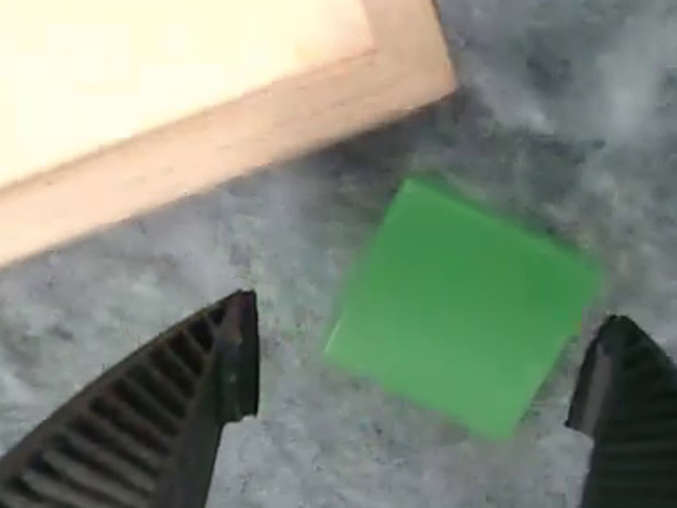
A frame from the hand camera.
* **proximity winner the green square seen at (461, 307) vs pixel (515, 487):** the green square seen at (461, 307)
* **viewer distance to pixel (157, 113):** 0.129 m
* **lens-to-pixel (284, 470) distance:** 0.155 m
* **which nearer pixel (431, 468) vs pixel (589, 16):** pixel (589, 16)
